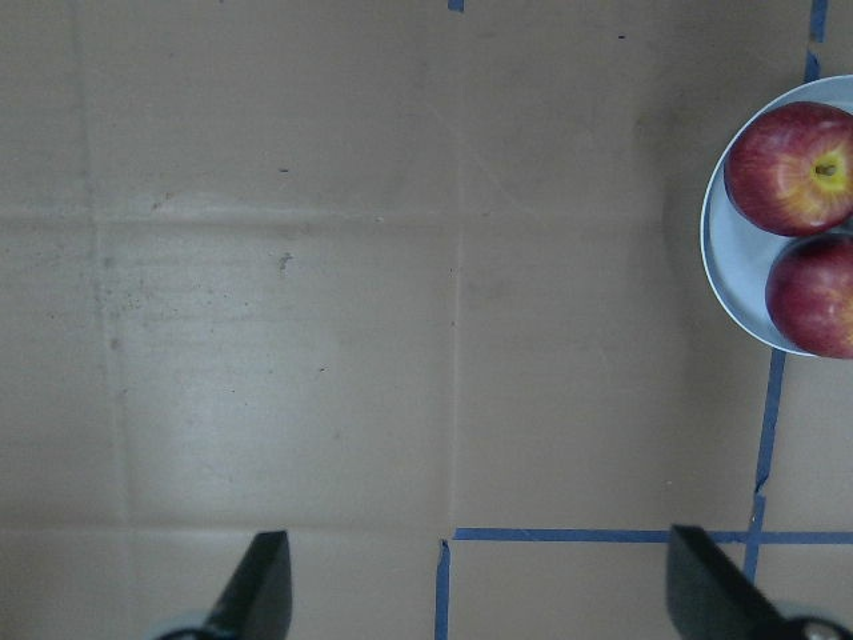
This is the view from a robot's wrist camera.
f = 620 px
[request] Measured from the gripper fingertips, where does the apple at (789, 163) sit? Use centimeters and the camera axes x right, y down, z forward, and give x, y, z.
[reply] (19.1, -14.7, 18.9)
